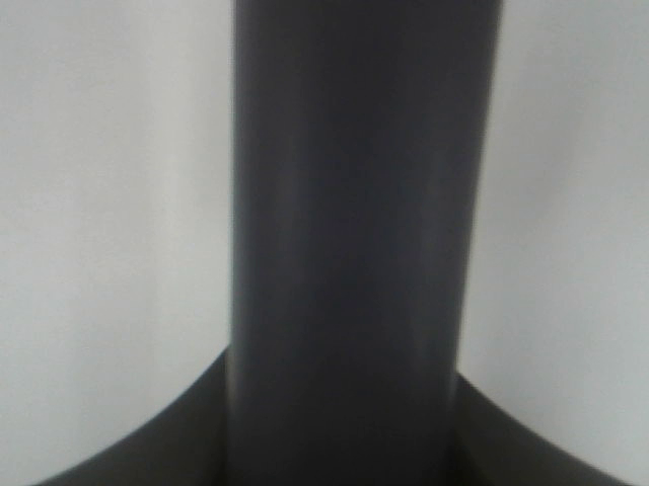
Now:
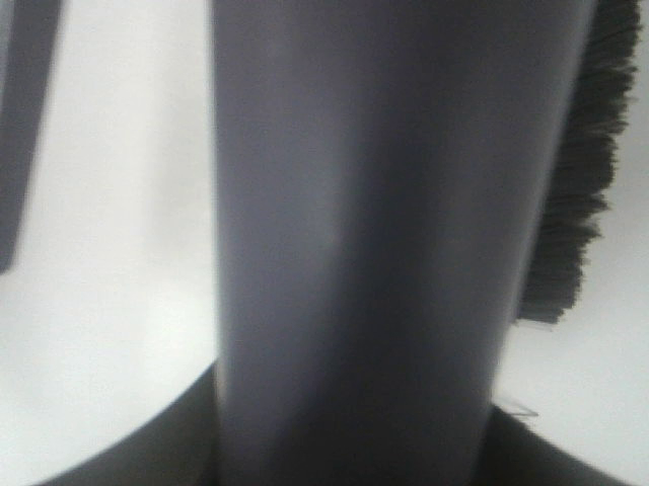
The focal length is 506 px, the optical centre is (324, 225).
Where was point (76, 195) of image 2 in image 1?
out of view
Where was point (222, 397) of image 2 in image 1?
on the gripper
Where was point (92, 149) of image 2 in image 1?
out of view
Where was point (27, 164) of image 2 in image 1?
out of view
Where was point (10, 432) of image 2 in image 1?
out of view
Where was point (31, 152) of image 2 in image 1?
out of view
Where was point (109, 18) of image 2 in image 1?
out of view
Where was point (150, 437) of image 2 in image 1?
on the gripper
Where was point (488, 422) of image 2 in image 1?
on the gripper
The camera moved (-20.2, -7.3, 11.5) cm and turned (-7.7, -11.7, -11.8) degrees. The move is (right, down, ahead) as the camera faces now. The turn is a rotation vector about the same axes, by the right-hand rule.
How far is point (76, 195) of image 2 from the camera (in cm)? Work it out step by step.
Same point in image 1: out of view, so can't triangulate
Depth by eye ≈ 13.6 cm
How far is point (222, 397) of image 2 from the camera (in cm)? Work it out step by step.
Same point in image 1: it moves with the camera, so can't triangulate
Depth by eye ≈ 8.3 cm
